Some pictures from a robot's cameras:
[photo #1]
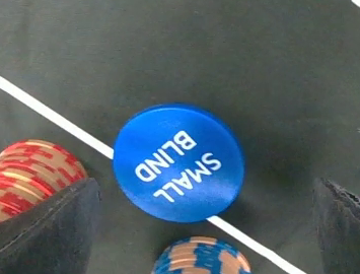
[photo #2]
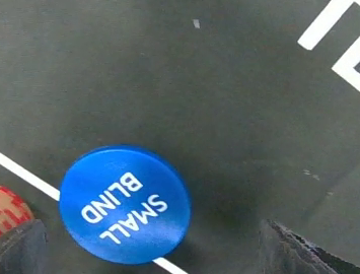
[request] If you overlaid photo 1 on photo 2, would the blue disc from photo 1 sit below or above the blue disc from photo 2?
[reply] above
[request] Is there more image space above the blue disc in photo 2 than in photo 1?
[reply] yes
